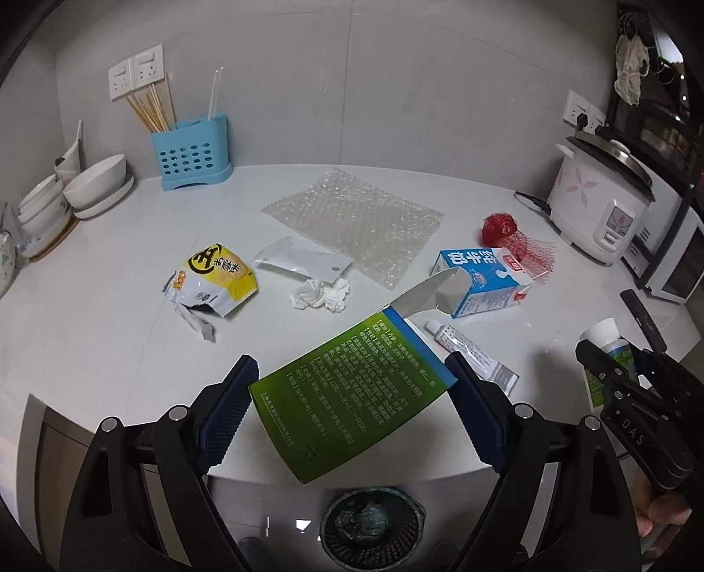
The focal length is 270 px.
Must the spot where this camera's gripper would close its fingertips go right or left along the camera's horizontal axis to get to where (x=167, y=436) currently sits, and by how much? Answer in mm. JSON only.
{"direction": "left", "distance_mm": 53}

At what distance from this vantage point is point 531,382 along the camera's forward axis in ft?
0.707

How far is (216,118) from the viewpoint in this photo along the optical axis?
36.8cm

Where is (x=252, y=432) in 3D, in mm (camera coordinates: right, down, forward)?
(-73, 109, 175)

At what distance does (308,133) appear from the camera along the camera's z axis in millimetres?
470

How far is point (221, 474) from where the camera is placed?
0.486 ft

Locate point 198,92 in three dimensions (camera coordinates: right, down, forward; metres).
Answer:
(-0.301, -0.393, 0.370)

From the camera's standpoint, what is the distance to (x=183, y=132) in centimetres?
36.3

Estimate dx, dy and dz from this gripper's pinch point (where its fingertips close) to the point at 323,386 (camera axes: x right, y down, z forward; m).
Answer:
(-0.010, 0.003, -0.032)

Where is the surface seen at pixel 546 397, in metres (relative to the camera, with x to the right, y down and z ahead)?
(0.198, 0.110, 0.202)

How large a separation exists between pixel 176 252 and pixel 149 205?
21.3 centimetres

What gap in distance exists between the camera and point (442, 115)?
439 millimetres

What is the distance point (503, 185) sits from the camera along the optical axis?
1.796ft

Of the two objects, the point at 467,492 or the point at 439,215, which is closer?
the point at 439,215

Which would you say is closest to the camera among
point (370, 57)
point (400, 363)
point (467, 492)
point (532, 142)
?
point (400, 363)

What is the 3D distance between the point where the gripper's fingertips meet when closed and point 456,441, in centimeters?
13.1

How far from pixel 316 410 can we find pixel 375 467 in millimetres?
115

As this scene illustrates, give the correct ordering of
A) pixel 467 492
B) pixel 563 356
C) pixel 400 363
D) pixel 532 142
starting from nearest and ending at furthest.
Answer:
pixel 400 363 < pixel 563 356 < pixel 532 142 < pixel 467 492

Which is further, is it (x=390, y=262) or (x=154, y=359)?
(x=390, y=262)

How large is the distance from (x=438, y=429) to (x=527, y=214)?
1.668 ft

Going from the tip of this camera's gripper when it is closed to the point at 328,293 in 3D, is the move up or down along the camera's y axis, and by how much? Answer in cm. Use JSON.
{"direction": "up", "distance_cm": 3.1}

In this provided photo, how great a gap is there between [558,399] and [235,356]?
32.3cm

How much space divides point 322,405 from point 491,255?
27.2 cm

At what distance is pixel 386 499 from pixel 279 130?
3.265 feet

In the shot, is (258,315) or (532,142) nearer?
(258,315)

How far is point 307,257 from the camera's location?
0.290 m

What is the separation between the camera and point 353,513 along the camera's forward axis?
0.694 m
